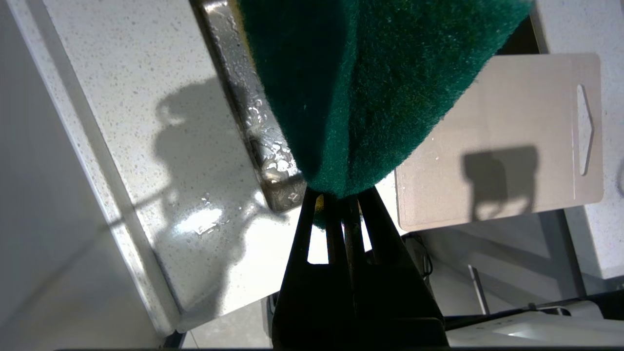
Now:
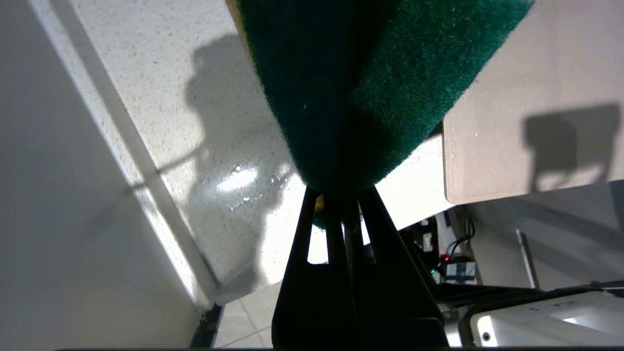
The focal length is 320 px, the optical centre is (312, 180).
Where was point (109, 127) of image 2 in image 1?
[85, 149]
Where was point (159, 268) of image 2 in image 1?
[123, 289]
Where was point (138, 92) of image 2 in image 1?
[116, 118]
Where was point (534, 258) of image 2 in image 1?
[485, 291]
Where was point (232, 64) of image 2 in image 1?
[208, 98]
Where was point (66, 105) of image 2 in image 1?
[46, 125]
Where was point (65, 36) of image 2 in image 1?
[51, 64]
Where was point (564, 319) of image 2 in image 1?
[506, 333]
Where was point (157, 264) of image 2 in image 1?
[121, 285]
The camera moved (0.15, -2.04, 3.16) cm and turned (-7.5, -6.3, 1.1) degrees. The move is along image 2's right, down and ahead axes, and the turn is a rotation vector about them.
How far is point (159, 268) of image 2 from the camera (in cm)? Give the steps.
In image 1: (123, 289)
Lens distortion: small
Without the rotation = (123, 289) rotated by (7.5, 6.3, -1.1) degrees = (175, 242)
Shift in y = 242 − 268 = -26 px
Pixels from centre = 242 − 180 = 62 px
Depth = (focal length × move down − pixels from centre × move ahead) / shift = (320 × (-2.04) − 62 × 3.16) / (-26) = (-652.8 − 195.92) / (-26) = -848.72 / (-26) = 32.6 cm
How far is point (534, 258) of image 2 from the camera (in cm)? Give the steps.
In image 1: (485, 291)
Lens distortion: small
Without the rotation = (485, 291) rotated by (7.5, 6.3, -1.1) degrees = (528, 248)
Shift in y = 248 − 258 = -10 px
Pixels from centre = 248 − 180 = 68 px
Depth = (focal length × move down − pixels from centre × move ahead) / shift = (320 × (-2.04) − 68 × 3.16) / (-10) = (-652.8 − 214.88) / (-10) = -867.68 / (-10) = 86.8 cm
